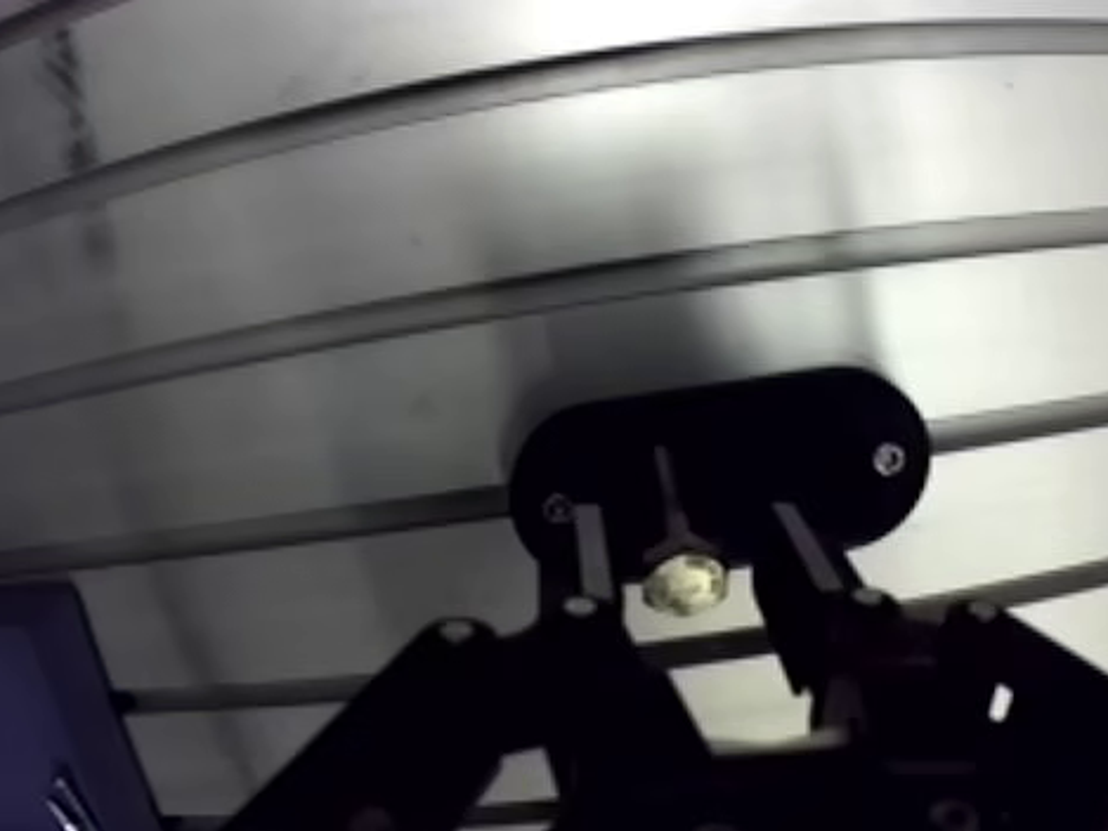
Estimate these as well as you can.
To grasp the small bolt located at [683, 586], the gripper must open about 0.017 metres.
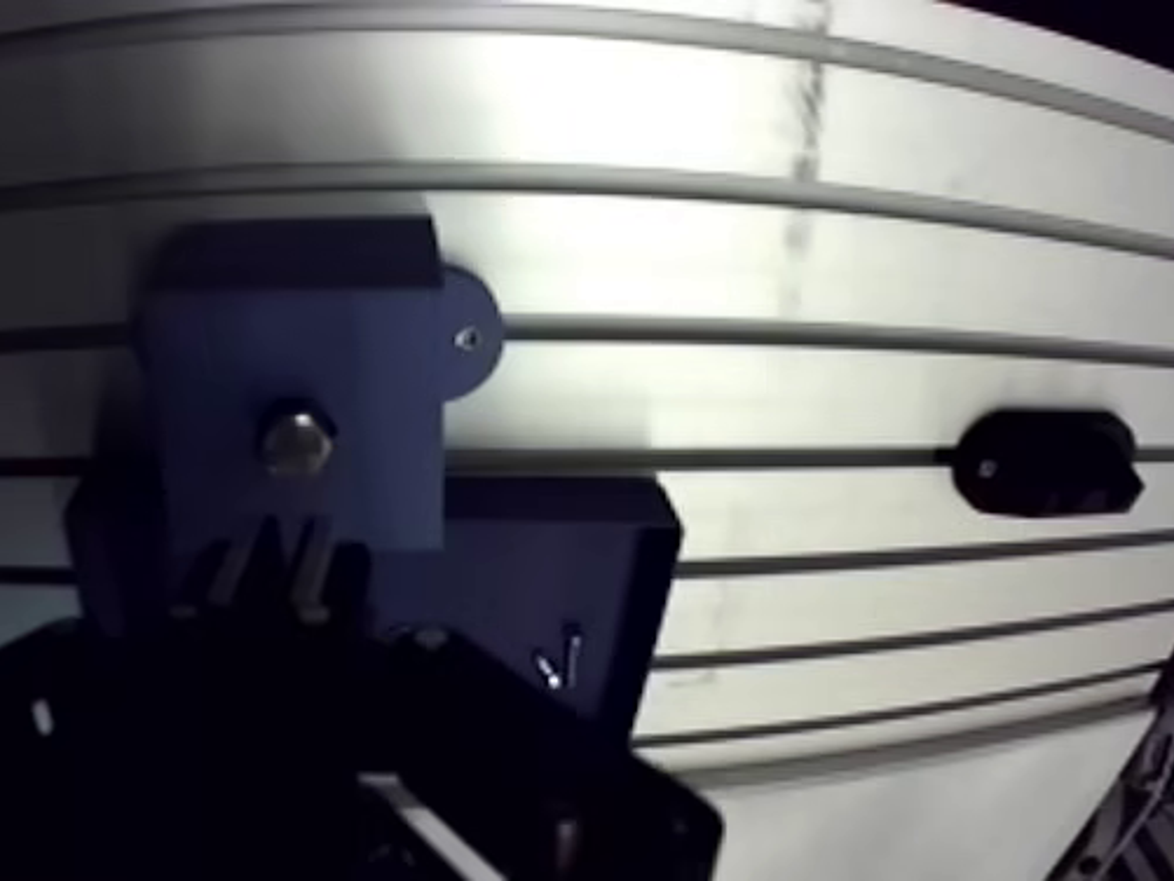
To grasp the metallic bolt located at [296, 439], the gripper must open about 0.017 metres.
